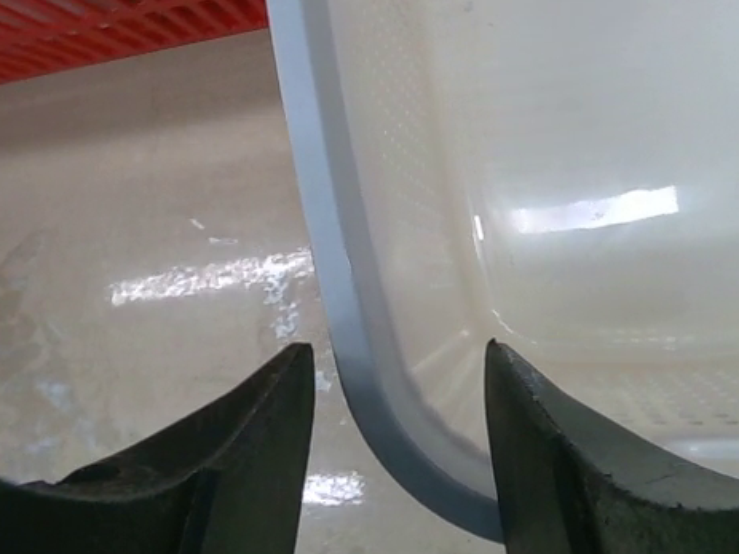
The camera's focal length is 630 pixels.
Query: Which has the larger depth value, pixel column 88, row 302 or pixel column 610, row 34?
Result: pixel column 88, row 302
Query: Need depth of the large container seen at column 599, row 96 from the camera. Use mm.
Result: 240
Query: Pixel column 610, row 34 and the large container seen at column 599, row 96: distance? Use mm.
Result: 23
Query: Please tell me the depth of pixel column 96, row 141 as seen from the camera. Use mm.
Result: 384
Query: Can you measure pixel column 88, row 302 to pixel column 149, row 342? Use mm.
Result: 47
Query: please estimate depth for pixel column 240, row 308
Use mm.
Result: 360
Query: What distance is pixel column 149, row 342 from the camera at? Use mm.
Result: 374
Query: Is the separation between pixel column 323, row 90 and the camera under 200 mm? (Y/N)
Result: Y
